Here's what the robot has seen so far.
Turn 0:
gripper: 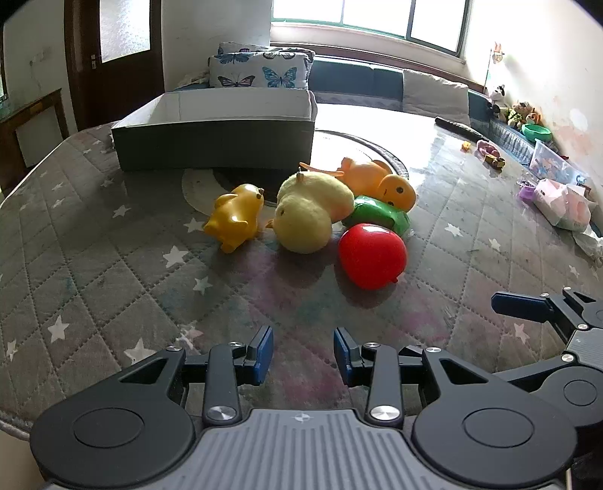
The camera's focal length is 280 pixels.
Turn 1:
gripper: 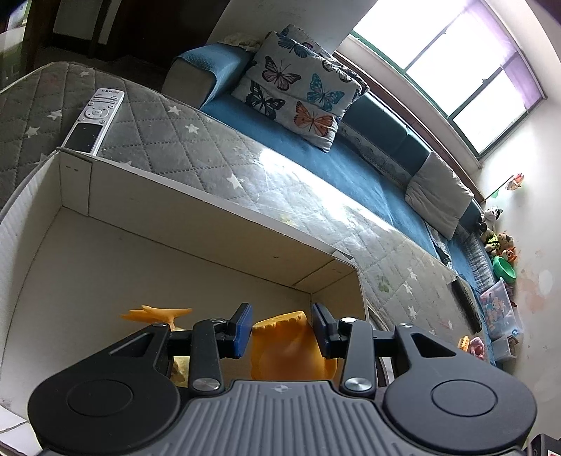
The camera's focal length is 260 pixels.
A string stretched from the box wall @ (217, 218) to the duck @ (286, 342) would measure 0.105 m.
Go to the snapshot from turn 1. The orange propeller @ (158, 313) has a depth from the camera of 0.142 m.
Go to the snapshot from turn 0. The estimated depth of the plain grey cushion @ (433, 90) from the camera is 1.646 m.
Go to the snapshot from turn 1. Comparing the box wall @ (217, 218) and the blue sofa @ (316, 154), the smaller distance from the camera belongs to the box wall.
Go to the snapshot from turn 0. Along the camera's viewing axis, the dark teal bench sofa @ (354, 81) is 1.669 m out.
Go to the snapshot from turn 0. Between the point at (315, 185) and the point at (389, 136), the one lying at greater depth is the point at (389, 136).
